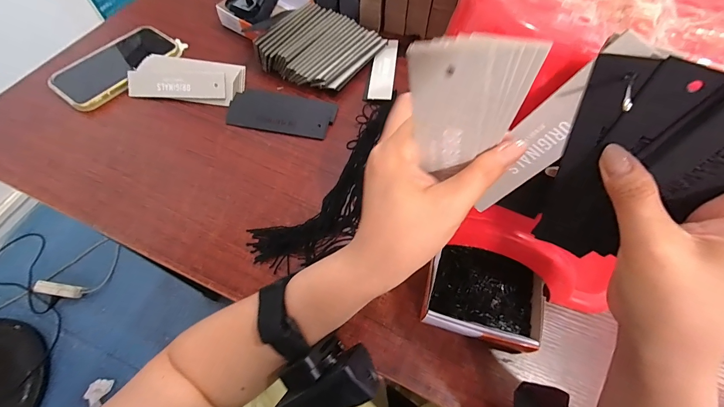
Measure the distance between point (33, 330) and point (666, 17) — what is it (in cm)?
150.3

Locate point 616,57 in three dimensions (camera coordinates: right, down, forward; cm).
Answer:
(11.7, -6.7, 15.2)

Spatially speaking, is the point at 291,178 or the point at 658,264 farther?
the point at 291,178

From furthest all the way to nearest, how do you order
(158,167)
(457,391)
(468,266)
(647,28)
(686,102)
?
(158,167), (468,266), (457,391), (647,28), (686,102)

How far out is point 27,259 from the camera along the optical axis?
3.679ft

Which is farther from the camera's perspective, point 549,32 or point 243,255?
point 243,255

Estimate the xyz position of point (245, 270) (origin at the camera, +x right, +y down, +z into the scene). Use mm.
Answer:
(-117, 68, 333)

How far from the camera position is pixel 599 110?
0.168 meters

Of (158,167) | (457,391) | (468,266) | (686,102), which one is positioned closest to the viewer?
(686,102)

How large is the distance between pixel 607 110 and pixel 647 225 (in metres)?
0.059

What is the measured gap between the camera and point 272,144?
41.5cm

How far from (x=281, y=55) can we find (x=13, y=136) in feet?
1.096

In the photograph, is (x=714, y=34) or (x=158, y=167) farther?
(x=158, y=167)

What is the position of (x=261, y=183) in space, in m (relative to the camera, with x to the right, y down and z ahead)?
(-0.116, -0.023, 0.382)

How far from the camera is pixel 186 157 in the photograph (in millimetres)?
392

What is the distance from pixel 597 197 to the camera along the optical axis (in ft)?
0.612

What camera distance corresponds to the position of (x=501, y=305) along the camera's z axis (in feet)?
1.028

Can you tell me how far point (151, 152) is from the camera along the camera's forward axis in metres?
0.391

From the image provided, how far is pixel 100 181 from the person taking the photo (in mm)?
364

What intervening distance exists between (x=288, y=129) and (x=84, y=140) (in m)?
0.236

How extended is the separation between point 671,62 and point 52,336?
1.452m

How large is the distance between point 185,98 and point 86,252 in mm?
1055

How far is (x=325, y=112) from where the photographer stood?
1.386 ft
